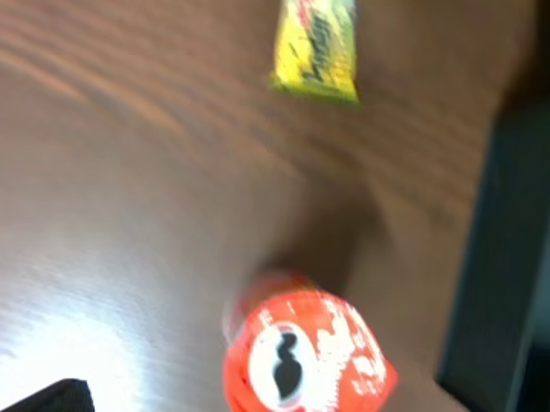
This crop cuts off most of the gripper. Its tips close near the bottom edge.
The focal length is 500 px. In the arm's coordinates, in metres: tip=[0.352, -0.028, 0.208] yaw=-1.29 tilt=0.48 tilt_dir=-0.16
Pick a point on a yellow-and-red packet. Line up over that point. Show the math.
Yellow-and-red packet: at (317, 31)
Spot straight below the gripper: (255, 302)
Error right in the image ~ 0.042 m
Error up in the image ~ 0.146 m
Image right, in the arm's axes = (cos(yaw), sin(yaw)) = (cos(-1.29), sin(-1.29)) = (0.277, -0.961)
Image up, in the arm's axes = (-sin(yaw), cos(yaw)) = (0.961, 0.277)
Move = error right * image right + error up * image up = 0.042 * (0.277, -0.961) + 0.146 * (0.961, 0.277) = (0.152, 0.000) m
New position = tip + move = (0.352, -0.028) + (0.152, 0.000) = (0.504, -0.028) m
Distance to move = sqrt(0.152**2 + 0.000**2) = 0.152 m
Lined up before the move (within 0.02 m)? 0.152 >= 0.02, so no
